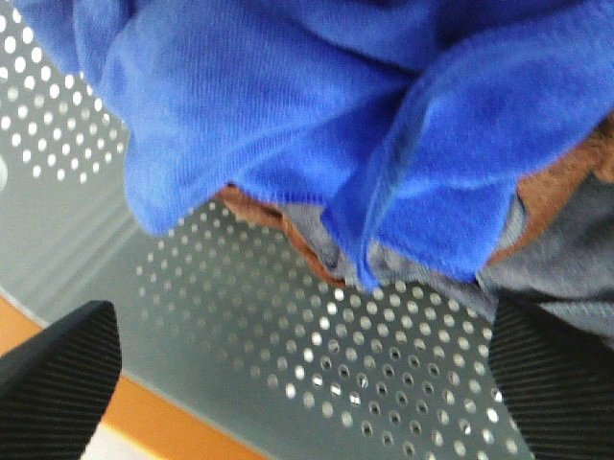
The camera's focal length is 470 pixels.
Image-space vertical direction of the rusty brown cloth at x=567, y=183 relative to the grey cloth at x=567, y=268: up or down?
Up.

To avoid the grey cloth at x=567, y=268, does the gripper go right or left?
Left.

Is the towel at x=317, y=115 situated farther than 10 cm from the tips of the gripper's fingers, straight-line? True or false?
False.

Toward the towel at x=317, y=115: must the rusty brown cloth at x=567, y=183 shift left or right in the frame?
Left.

